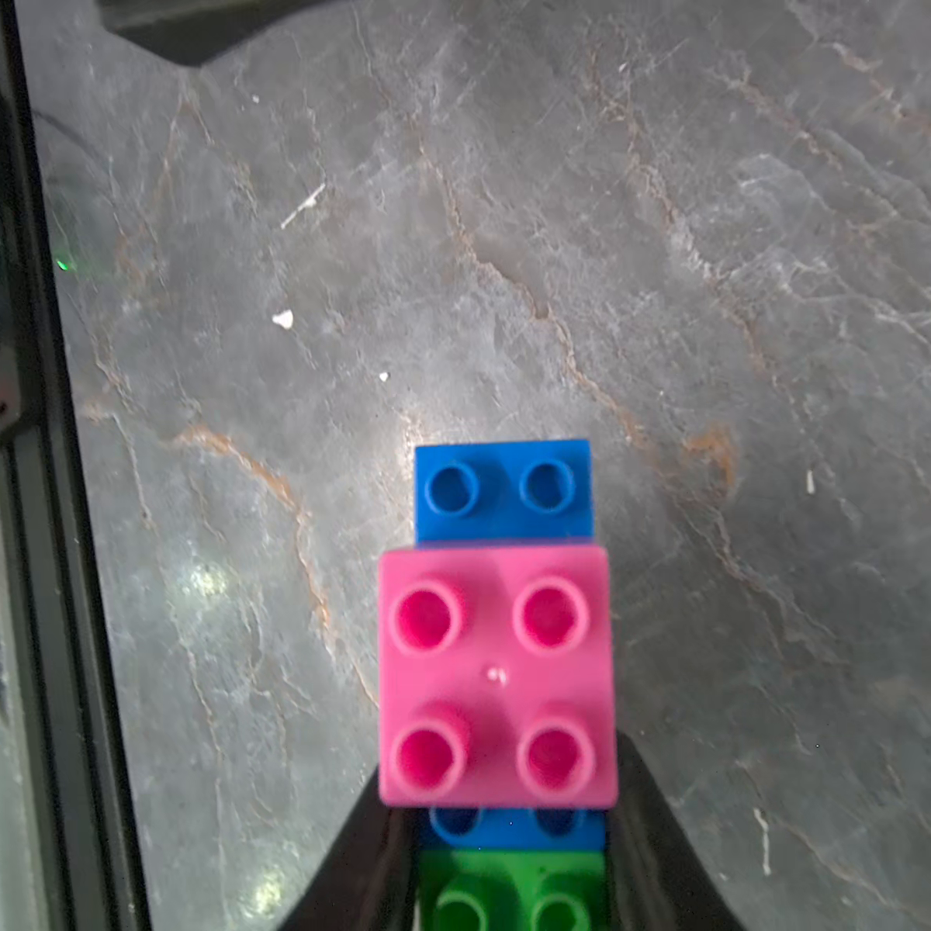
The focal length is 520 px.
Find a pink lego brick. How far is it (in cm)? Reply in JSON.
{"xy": [496, 618], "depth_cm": 7.0}
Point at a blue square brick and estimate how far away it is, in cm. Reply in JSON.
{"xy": [490, 489], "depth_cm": 9.0}
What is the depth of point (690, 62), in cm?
16.3
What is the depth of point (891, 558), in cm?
13.5
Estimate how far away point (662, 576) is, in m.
0.155
